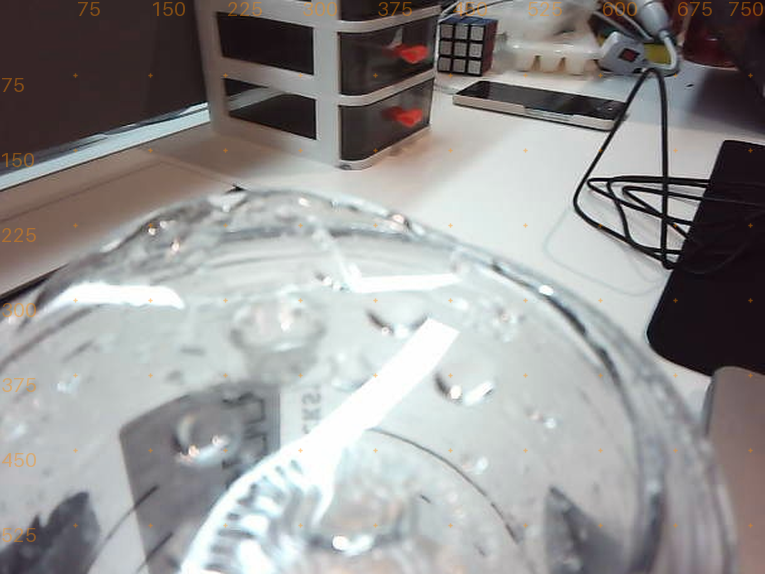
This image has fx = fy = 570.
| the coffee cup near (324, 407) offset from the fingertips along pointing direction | 119 mm. |
